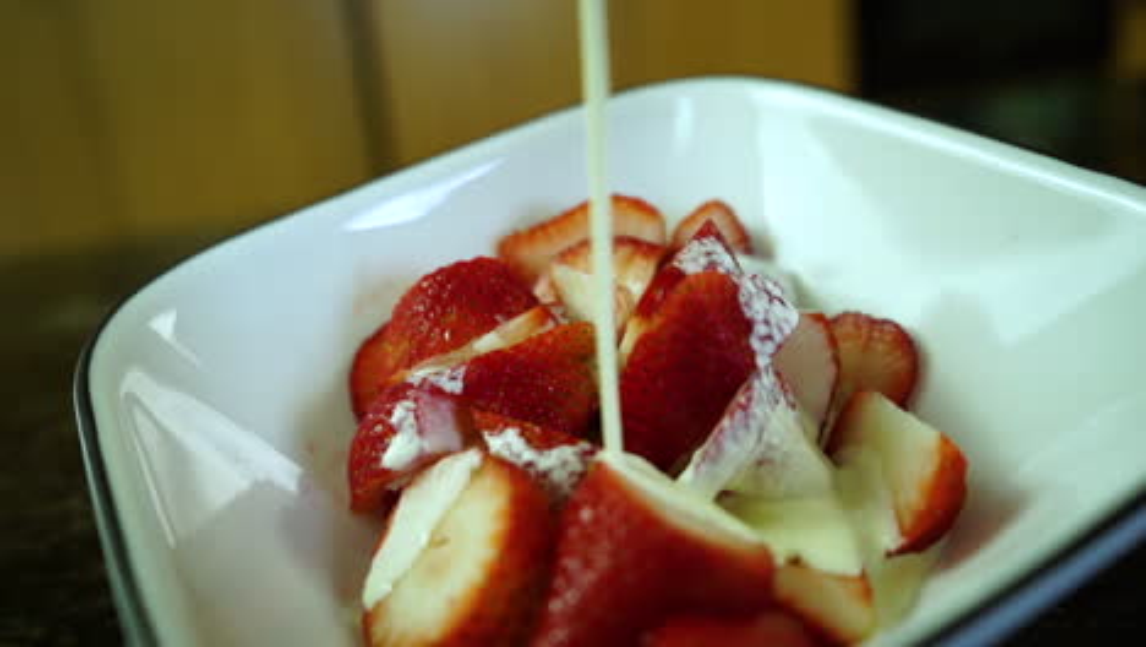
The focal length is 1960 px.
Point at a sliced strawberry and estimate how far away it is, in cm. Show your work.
Location: (684, 368)
Edges: (647, 457), (726, 275)
Apparent span = √((726 - 647)² + (457 - 275)²) = 198 px
Real span ≈ 3.2 cm
Distance = focal length × real span / apparent span = 1960 × 3.2 / 198 = 31.7 cm
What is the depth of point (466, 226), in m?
0.393
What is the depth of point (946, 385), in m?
0.343
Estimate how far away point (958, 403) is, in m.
0.338
